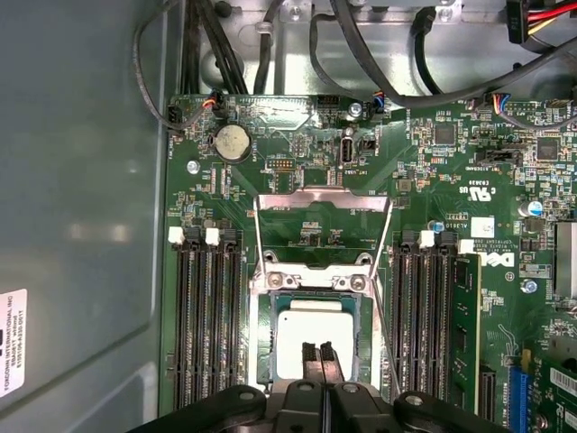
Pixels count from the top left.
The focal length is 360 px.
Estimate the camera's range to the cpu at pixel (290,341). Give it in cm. 20.3 cm
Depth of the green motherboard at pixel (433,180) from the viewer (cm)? 20.9 cm
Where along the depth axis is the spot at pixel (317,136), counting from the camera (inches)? 8.4 in
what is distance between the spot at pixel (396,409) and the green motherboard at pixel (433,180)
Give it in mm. 141 mm
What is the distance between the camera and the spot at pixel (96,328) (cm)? 15.2 cm
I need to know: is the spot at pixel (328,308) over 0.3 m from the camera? no
